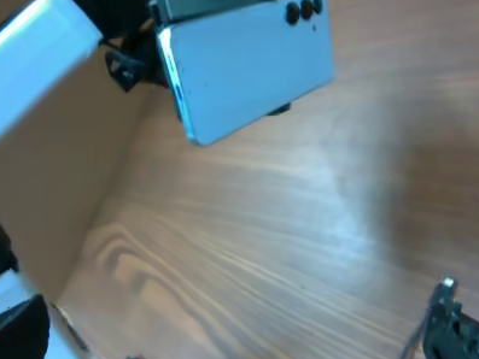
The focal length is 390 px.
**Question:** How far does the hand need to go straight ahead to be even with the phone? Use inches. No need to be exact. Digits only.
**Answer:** 7

